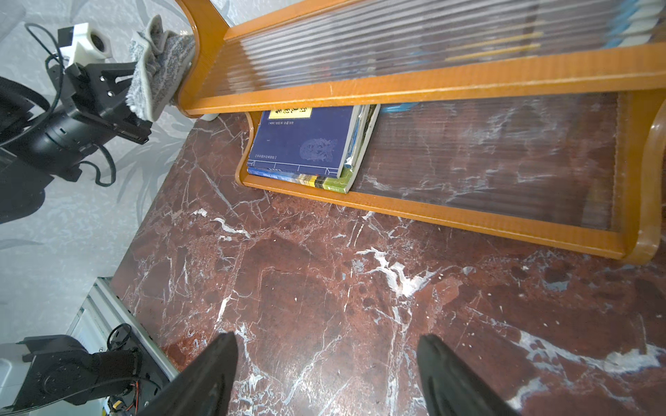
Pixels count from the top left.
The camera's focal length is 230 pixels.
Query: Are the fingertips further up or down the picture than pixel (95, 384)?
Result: up
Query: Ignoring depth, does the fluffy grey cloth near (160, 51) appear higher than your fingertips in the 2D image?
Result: yes
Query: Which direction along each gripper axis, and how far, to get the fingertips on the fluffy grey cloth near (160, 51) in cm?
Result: left 21.6; up 12.4; forward 29.1
